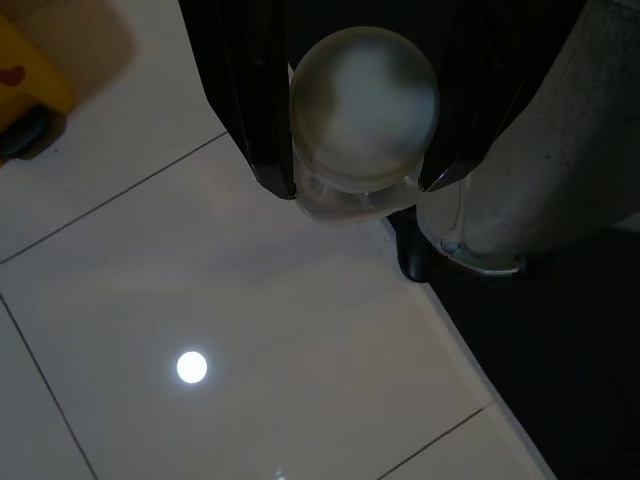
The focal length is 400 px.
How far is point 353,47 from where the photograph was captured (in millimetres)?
92

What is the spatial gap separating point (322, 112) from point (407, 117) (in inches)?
0.80

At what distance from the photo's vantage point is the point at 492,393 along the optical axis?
1.843 ft

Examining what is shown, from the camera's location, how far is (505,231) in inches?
7.31

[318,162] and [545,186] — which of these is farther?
[545,186]

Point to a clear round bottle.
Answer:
(362, 109)

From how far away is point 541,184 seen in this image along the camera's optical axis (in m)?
0.142

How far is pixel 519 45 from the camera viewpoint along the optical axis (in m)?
0.067

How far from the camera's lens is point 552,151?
0.128 m

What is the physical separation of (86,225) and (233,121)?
614 millimetres

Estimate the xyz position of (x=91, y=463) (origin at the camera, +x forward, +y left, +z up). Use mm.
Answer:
(542, 318, -298)

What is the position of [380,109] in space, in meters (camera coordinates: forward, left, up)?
(0.094, -0.014, 0.033)

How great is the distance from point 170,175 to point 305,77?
0.565m

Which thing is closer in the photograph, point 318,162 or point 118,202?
point 318,162

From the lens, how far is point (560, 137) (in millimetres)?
122

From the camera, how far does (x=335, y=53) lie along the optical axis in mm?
93

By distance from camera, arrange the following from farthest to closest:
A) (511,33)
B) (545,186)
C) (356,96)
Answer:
(545,186) → (356,96) → (511,33)

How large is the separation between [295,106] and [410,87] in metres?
0.028
